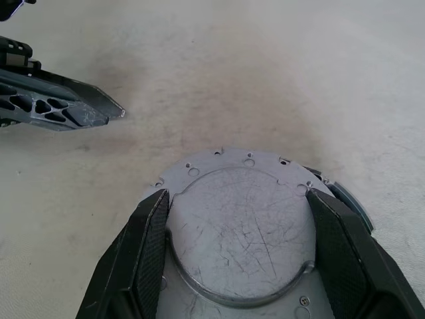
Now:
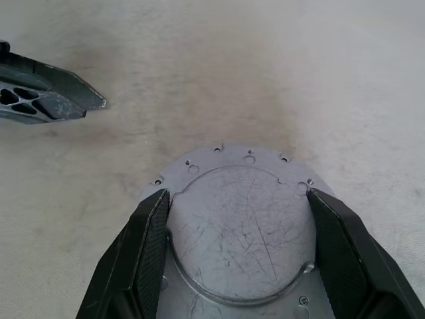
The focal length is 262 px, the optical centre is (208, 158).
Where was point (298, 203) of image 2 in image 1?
moved
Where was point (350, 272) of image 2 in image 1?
on the gripper
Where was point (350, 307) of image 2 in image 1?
on the gripper
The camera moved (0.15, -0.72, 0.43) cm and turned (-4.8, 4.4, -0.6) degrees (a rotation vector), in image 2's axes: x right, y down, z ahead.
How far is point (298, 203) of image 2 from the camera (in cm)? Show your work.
Same point in image 1: it moved, so can't triangulate
Estimated depth ≈ 10.2 cm
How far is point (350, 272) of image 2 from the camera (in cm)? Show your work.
Same point in image 1: it moves with the camera, so can't triangulate
Estimated depth ≈ 7.0 cm
